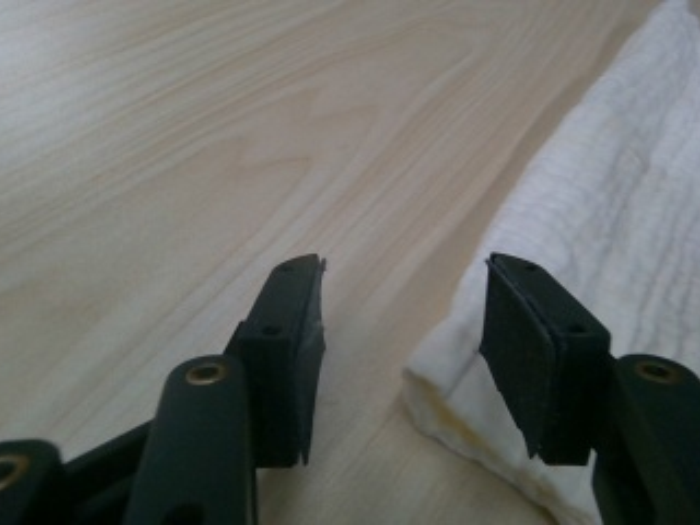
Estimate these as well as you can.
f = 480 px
Seen from the camera, the spot at x=370, y=158 lies at a depth of 17 cm.
Seen from the camera, the spot at x=1, y=261 lies at a depth of 13 cm.
Seen from the camera, the spot at x=484, y=438 lies at a depth of 11 cm.
Seen from the camera, the spot at x=18, y=364 lies at a depth of 11 cm.
Seen from the camera, the spot at x=639, y=219 lies at a depth of 18 cm.
Seen from the camera, the spot at x=1, y=429 lies at a depth of 11 cm.
Relative to the camera, the spot at x=237, y=250 sits at a depth of 14 cm.
